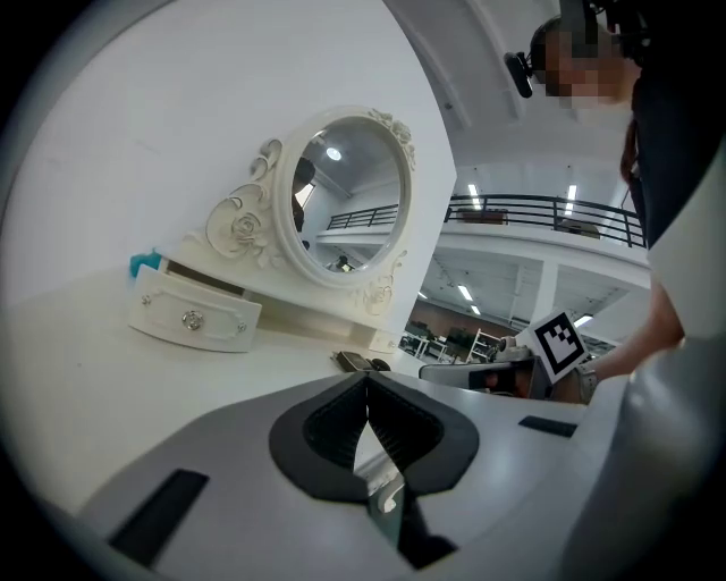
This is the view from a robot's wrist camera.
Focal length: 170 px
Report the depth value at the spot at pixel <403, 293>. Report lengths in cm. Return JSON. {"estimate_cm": 80.5}
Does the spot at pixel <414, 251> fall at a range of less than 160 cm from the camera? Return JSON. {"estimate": true}
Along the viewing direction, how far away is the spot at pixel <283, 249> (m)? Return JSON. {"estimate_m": 0.401}
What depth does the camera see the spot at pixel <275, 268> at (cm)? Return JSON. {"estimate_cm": 40.3}
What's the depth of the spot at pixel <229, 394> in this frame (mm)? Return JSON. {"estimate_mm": 139}
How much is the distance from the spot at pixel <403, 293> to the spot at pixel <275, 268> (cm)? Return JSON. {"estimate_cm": 57.9}
